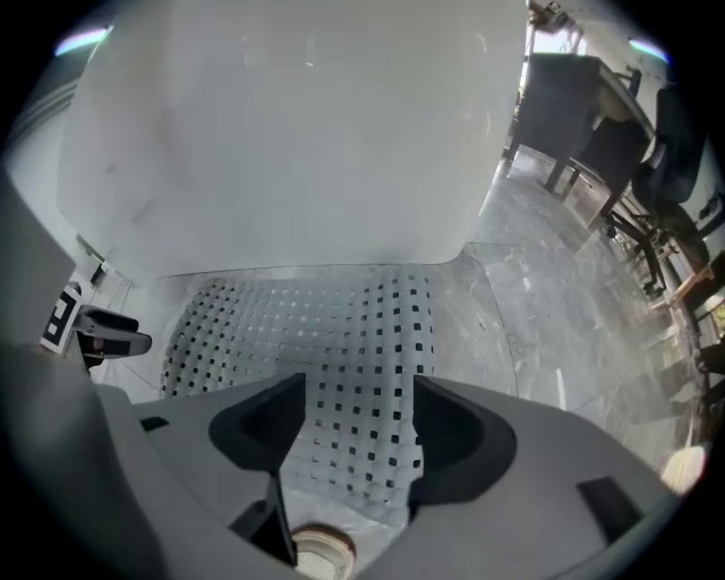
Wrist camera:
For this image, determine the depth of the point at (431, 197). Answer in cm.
About 21.3 centimeters.
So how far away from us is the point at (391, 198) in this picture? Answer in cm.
About 22.0 centimeters.
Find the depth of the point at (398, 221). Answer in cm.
About 25.1 centimeters.
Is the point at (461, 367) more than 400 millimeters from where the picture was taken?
No.
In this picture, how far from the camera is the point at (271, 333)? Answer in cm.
About 19.0 centimeters.
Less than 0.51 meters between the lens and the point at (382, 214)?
Yes.
